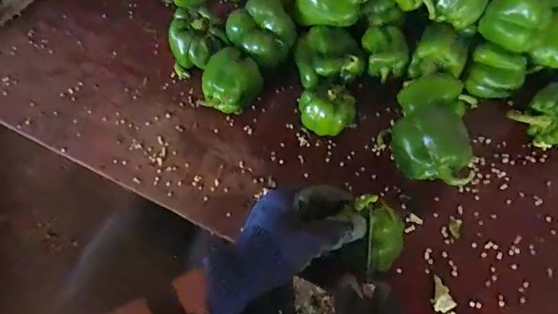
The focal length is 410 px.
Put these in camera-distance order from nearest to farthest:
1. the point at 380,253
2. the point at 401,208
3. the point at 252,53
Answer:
the point at 380,253
the point at 401,208
the point at 252,53

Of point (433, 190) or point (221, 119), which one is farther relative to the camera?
point (221, 119)

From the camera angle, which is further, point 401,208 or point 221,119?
point 221,119

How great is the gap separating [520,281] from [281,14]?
403 mm

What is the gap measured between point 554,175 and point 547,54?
0.15 m

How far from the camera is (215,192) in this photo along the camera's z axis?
0.48 m

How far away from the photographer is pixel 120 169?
1.629ft

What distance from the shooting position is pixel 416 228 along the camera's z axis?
18.08 inches

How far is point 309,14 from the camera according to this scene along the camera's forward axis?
20.89 inches

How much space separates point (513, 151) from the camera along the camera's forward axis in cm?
51.3

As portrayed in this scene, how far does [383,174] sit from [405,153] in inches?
1.91

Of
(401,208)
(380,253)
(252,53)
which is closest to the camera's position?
(380,253)

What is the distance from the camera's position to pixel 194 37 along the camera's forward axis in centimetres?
55.9

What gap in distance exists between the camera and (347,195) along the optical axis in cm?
40.8

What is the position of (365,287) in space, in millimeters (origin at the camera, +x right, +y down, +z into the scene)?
(76, 116, 372)

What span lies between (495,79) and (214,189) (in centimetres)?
37.3

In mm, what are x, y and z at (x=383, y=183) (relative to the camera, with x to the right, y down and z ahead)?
(122, 31, 490)

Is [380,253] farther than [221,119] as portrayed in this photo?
No

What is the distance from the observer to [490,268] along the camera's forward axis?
1.441ft

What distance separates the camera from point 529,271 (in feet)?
1.43

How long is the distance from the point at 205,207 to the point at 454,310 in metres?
0.28

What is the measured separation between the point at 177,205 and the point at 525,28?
43.9 cm

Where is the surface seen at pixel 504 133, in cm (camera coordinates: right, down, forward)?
(27.7, -2.9, 52.7)
